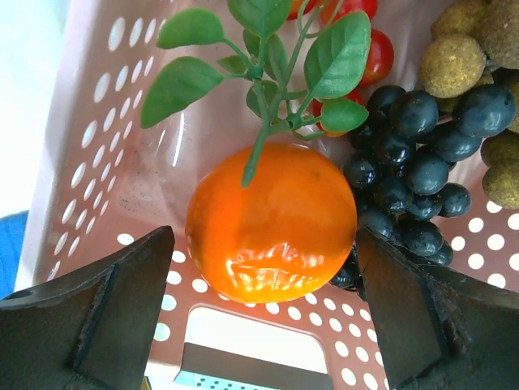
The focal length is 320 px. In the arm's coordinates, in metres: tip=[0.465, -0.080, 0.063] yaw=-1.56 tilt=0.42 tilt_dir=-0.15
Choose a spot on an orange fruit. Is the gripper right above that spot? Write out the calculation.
Orange fruit: pixel (269, 241)
Where the gripper would land: (265, 236)
Error right in the picture ≈ 0.000 m
Error up in the picture ≈ 0.008 m
Picture right, in the arm's axes = (cos(yaw), sin(yaw)) = (cos(-1.56), sin(-1.56)) = (0.011, -1.000)
Picture up, in the arm's axes = (-sin(yaw), cos(yaw)) = (1.000, 0.011)
Move = error right × picture right + error up × picture up = 0.000 × (0.011, -1.000) + 0.008 × (1.000, 0.011) = (0.008, 0.000) m
Goal = tip + move = (0.465, -0.080) + (0.008, 0.000) = (0.473, -0.080) m
Distance to move = √(0.008² + 0.000²) = 0.008 m
Lined up (within 0.02 m)? 0.008 < 0.02, so yes
